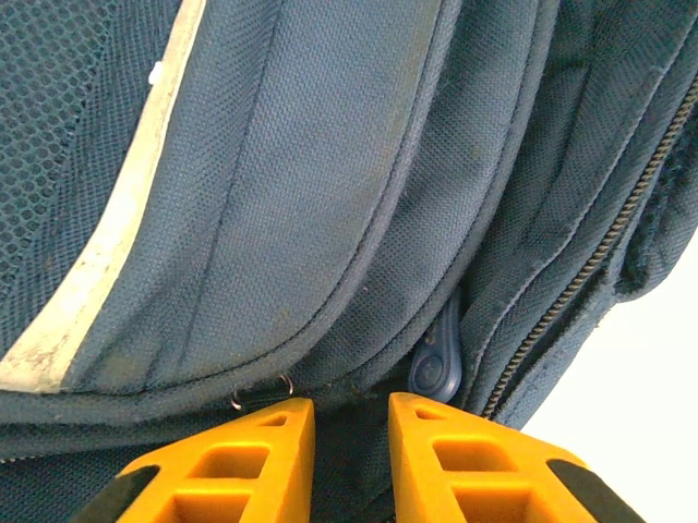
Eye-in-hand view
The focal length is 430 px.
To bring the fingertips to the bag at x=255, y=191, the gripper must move 2 cm to the left, 5 cm up and 1 cm forward.
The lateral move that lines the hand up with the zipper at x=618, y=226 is 5 cm to the right.
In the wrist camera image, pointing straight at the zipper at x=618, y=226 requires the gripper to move up.
